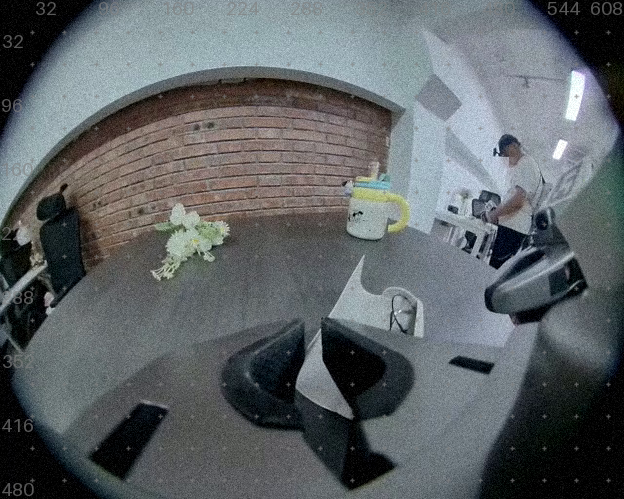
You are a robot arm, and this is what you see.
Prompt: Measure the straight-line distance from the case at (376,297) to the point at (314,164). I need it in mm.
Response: 744 millimetres

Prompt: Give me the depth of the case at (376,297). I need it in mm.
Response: 196 millimetres

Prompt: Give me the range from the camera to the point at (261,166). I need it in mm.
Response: 646 millimetres

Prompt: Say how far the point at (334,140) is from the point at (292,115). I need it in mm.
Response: 260 millimetres

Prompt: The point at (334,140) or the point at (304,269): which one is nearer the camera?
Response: the point at (304,269)

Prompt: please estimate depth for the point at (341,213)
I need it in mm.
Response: 687 millimetres

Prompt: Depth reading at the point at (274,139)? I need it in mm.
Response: 609 millimetres

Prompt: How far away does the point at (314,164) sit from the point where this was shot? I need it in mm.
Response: 725 millimetres

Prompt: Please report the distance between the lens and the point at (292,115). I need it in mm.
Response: 580 millimetres

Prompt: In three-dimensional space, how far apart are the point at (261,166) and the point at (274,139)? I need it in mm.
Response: 152 millimetres

